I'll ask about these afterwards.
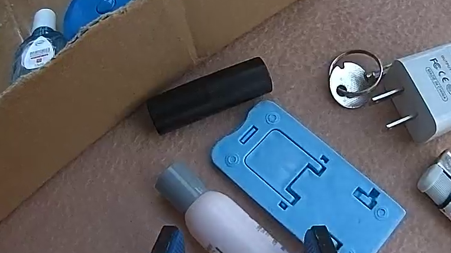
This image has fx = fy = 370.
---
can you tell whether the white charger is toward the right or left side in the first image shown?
Right.

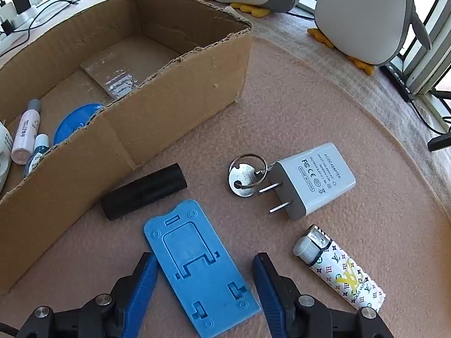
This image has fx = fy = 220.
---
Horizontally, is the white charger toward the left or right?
Right.

